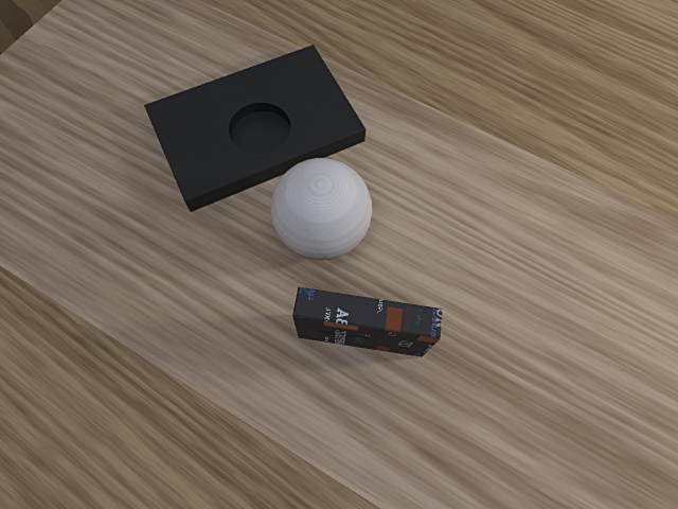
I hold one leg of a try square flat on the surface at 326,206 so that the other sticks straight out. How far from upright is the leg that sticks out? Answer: 24 degrees.
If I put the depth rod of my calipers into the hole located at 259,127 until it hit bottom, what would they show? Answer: 0.9 centimetres.
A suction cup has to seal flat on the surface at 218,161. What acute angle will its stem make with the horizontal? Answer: 90 degrees.
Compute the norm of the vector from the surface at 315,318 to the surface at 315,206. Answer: 5.7 centimetres.
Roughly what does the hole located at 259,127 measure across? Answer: 4.0 centimetres.
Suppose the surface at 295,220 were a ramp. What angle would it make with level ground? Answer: 48 degrees.
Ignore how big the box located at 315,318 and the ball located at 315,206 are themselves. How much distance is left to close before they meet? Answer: 2.5 centimetres.
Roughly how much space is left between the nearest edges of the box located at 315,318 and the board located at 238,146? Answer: 9.0 centimetres.
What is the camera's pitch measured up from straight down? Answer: 22 degrees.
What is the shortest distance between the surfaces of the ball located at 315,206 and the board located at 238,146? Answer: 2.2 centimetres.
